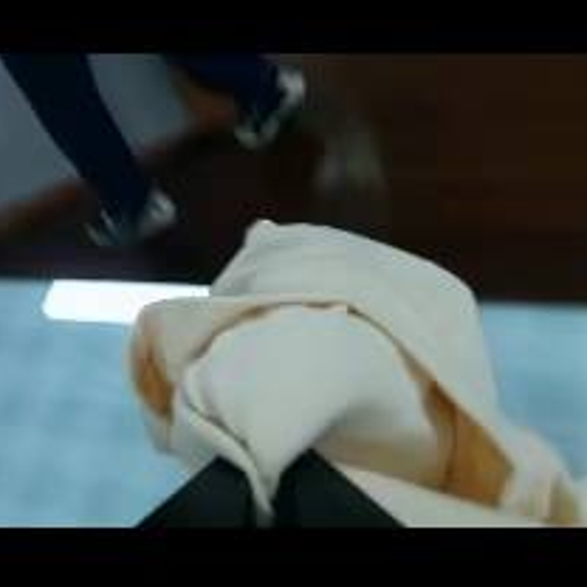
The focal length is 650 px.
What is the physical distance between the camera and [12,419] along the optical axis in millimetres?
683

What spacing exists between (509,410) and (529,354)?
5.6 cm

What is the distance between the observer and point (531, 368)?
21.42 inches

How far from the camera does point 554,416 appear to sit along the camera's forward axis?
20.29 inches

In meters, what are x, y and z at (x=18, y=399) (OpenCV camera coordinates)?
(-0.304, 0.117, 0.698)

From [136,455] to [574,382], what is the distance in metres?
0.393

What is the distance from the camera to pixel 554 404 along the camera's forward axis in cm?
52.0

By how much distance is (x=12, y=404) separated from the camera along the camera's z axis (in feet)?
2.279

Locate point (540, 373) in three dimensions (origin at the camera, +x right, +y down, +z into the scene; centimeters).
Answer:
(20.1, 6.6, 53.8)

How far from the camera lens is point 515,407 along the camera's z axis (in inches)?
20.80

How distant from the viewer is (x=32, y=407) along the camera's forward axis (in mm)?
685

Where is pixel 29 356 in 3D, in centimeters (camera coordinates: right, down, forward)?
(-30.3, 7.3, 72.8)

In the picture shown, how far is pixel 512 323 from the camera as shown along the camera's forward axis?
580 mm

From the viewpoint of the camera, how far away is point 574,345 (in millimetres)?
549
